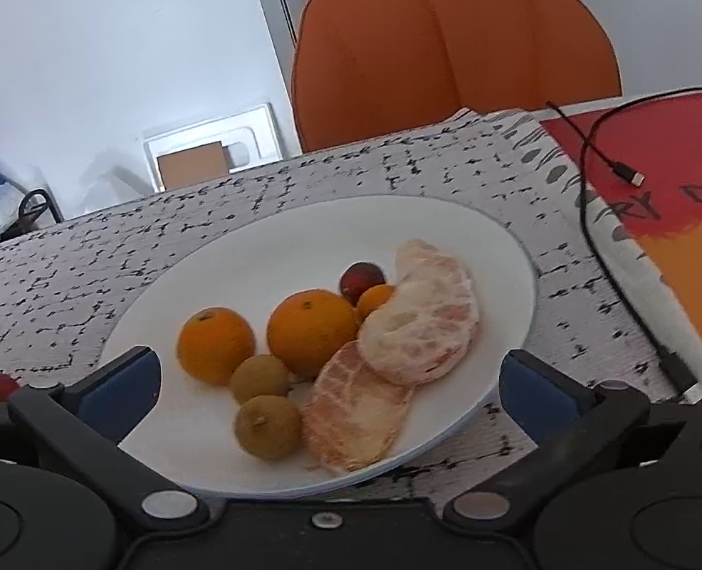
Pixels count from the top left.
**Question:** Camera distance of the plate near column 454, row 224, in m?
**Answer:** 0.269 metres

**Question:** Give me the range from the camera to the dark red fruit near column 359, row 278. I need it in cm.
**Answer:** 26.2 centimetres

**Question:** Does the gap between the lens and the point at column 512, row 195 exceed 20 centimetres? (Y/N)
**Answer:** Y

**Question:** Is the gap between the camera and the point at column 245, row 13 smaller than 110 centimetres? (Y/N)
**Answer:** N

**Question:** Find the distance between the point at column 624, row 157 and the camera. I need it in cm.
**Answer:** 36.3 centimetres

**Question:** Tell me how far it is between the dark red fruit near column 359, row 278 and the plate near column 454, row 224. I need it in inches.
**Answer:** 2.2 inches

